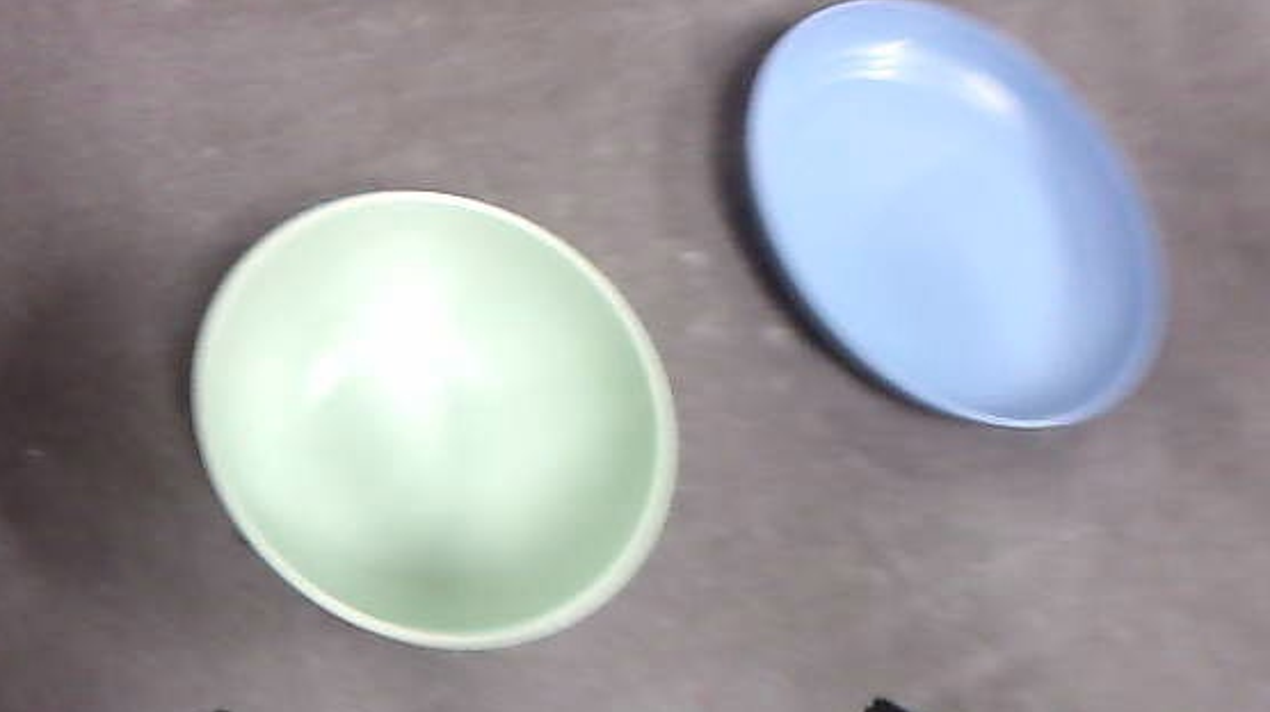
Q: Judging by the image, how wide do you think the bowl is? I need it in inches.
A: ~5.6 in
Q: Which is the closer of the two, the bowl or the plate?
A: The bowl
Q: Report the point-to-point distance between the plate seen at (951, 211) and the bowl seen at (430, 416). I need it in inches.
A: ~10.3 in
